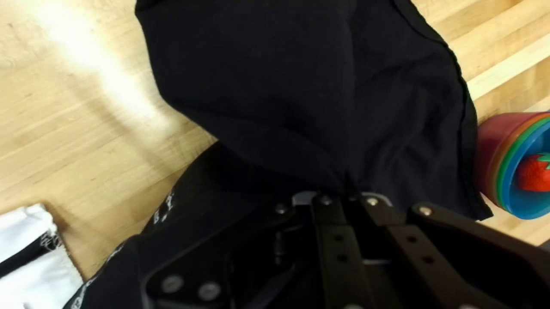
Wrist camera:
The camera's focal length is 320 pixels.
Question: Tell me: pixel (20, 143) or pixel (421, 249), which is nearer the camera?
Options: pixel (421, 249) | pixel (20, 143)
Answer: pixel (421, 249)

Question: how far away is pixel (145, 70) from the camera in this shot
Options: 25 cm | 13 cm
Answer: 25 cm

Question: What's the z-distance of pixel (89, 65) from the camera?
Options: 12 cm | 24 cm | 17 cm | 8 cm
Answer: 24 cm

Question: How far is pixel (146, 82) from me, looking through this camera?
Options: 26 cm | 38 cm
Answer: 26 cm

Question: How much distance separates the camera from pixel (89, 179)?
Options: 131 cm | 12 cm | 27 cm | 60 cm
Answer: 27 cm

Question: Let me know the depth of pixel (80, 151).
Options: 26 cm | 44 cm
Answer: 26 cm

